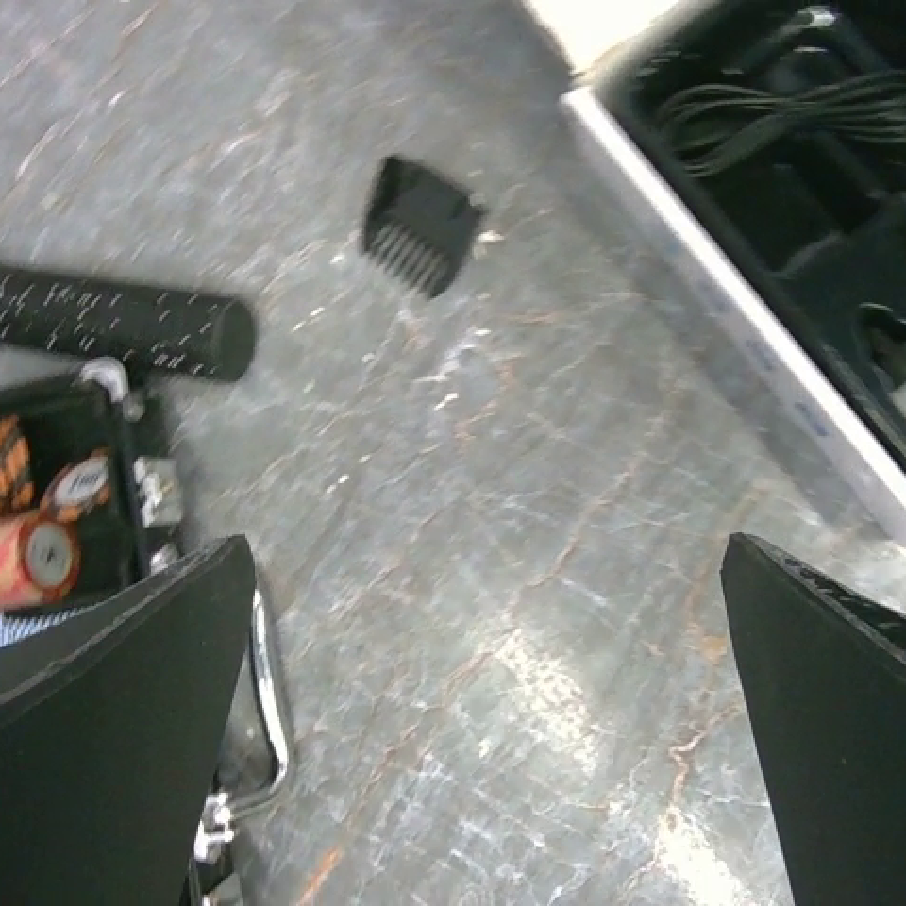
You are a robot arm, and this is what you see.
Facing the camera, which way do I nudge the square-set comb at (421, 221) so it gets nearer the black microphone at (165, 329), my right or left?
Right
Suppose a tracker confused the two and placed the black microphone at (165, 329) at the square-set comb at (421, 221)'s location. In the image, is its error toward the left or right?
Right
